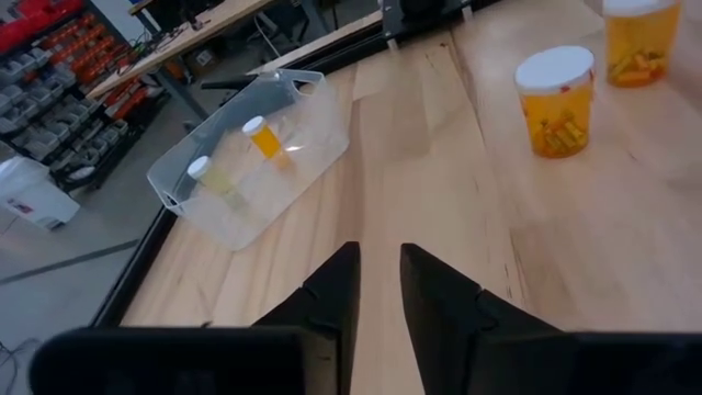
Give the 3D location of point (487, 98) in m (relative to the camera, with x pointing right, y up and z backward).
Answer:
(0.133, 0.102, -0.352)

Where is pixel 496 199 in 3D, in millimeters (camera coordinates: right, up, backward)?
(107, 2, -266)

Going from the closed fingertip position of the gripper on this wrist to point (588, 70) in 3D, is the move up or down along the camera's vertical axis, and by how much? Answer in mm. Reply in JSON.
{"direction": "up", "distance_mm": 100}

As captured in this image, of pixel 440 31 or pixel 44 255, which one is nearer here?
pixel 440 31

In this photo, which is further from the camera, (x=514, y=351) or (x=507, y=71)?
(x=507, y=71)

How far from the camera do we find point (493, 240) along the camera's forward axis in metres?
0.245

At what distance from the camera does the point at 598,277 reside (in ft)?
0.657

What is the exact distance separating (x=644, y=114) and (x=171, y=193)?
0.425 meters

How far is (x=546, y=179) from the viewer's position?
0.258 metres

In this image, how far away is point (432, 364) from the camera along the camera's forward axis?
0.254ft

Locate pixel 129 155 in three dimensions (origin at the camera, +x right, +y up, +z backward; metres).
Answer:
(-2.387, 0.492, -3.765)

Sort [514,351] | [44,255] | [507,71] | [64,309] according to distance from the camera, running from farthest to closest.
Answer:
[44,255] → [64,309] → [507,71] → [514,351]

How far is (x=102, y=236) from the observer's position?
2701mm

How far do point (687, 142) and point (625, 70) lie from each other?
0.078m

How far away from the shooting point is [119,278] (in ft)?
1.298

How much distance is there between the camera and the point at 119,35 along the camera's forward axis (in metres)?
3.980

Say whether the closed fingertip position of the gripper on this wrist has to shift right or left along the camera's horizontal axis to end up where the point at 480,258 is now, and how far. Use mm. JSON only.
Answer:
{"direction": "right", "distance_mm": 76}

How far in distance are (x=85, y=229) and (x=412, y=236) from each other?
352.1cm

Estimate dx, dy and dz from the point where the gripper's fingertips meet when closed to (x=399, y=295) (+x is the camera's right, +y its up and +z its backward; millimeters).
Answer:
(22, -47, -139)

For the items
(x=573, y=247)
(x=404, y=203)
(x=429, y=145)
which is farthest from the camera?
(x=429, y=145)

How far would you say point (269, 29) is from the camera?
3361mm

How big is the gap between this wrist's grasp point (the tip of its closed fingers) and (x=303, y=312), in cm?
5.0

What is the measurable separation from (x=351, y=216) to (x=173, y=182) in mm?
210

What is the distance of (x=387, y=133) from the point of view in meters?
0.387

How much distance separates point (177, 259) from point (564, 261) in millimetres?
381

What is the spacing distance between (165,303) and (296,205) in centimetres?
16.6

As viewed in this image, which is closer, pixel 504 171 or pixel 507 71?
pixel 504 171
